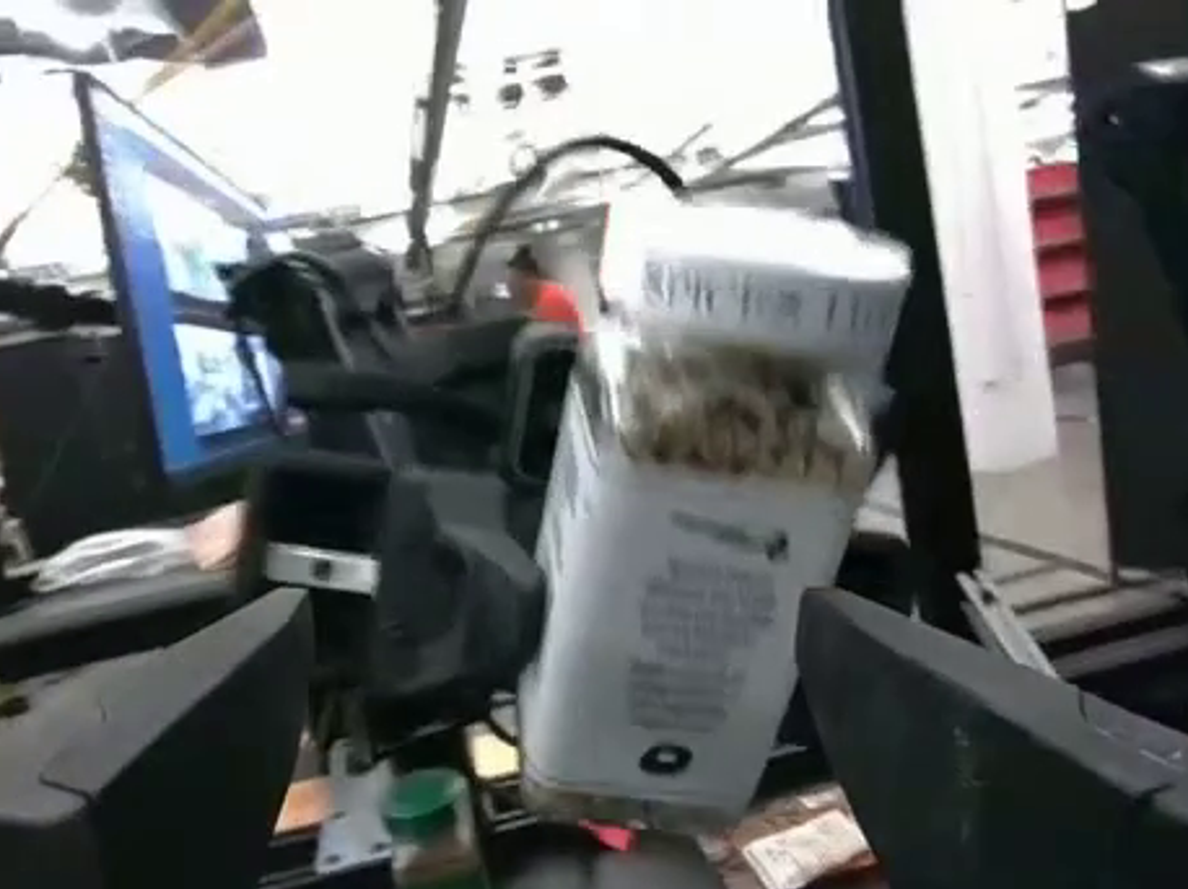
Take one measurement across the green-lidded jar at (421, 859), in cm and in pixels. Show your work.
Real size: about 4.1 cm
Opposite edges: (392, 866), (475, 847)
Size in the image = sqrt((475 - 392)^2 + (866 - 847)^2) = 85 px
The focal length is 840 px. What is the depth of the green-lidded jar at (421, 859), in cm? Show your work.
Depth = focal length * real size / size in the image = 840 * 4.1 / 85 = 40.5 cm
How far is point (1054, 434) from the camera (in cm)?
394.7
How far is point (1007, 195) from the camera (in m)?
3.778
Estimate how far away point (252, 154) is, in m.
3.844
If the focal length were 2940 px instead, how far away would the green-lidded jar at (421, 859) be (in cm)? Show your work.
Depth = focal length * real size / size in the image = 2940 * 4.1 / 85 = 141.8 cm
